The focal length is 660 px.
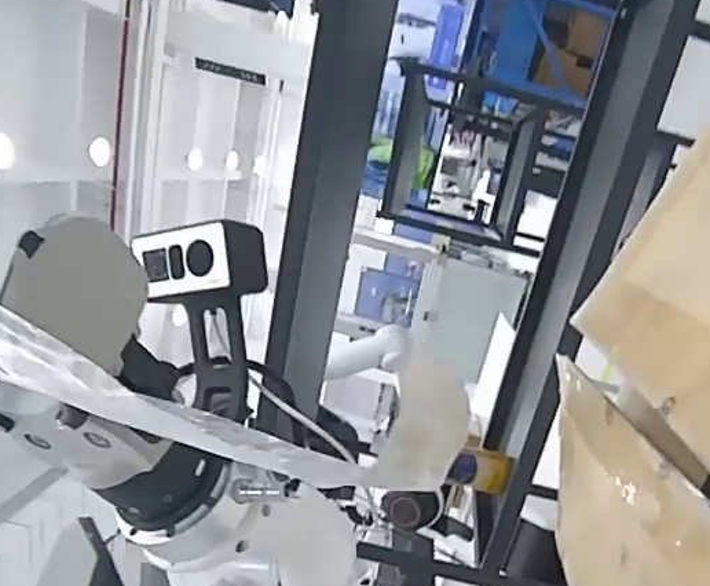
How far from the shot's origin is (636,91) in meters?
0.716

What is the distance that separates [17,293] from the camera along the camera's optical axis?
0.242 meters

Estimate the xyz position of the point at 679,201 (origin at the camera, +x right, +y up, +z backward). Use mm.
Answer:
(144, 42, -292)

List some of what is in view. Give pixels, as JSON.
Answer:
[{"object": "tape", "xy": [150, 405]}]

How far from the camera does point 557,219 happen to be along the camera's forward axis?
95.3 centimetres

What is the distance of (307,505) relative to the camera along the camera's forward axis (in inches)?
14.93

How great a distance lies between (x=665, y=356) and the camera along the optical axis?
209 mm

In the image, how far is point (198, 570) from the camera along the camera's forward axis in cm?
35.6

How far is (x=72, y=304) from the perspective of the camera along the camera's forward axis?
25.3cm

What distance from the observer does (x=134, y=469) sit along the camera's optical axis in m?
0.308

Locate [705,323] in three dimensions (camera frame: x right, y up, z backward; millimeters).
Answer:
(107, -8, -194)
